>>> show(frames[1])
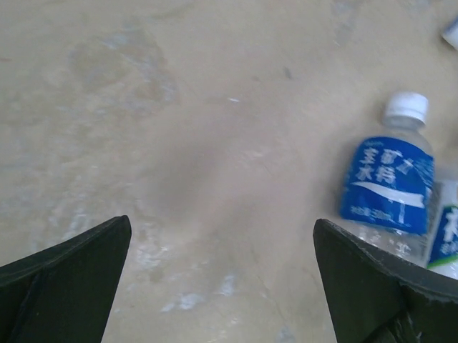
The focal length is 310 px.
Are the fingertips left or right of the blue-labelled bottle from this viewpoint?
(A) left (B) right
A
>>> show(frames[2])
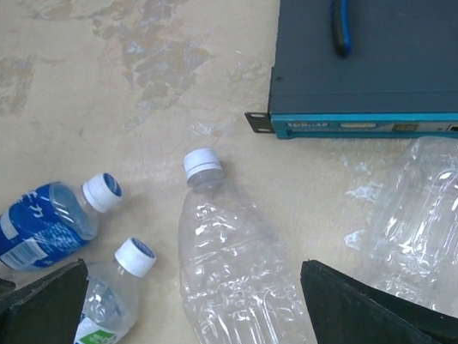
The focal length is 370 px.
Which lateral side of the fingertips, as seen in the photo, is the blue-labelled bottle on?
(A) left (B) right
A
